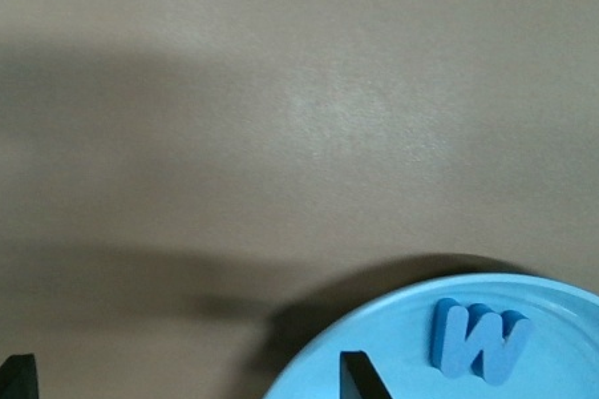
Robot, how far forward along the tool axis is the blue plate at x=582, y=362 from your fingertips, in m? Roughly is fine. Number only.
0.05
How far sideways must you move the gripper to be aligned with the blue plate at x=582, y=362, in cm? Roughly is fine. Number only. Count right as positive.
16
